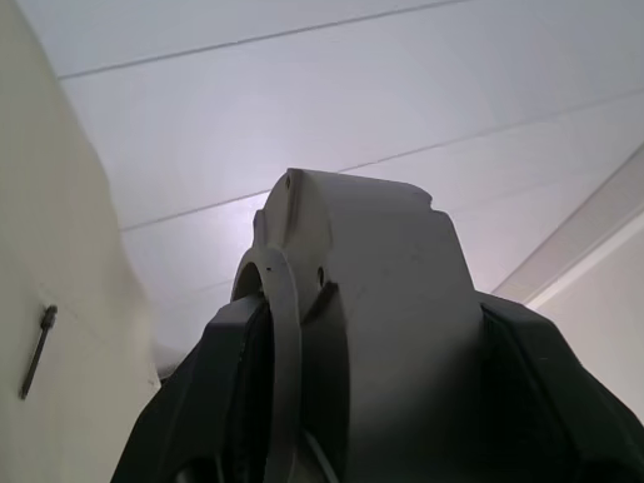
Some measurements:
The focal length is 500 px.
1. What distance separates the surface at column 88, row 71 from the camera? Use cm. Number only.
70.4
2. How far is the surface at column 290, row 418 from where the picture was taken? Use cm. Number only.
8.3
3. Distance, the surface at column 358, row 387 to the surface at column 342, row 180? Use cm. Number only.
4.4
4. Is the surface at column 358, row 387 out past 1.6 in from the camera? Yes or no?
Yes
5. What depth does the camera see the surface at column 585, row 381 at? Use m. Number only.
0.067
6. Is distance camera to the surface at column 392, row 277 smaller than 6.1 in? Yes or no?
Yes
